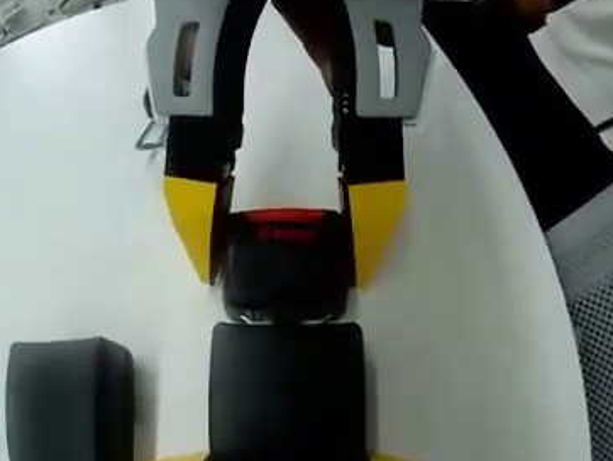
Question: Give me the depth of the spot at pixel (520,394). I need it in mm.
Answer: Around 125mm

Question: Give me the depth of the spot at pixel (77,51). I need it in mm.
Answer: Around 293mm

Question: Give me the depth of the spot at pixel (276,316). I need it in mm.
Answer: Around 124mm

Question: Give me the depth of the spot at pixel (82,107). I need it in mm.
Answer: Around 224mm

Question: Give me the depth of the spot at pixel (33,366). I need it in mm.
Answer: Around 96mm

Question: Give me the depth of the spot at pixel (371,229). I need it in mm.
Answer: Around 131mm

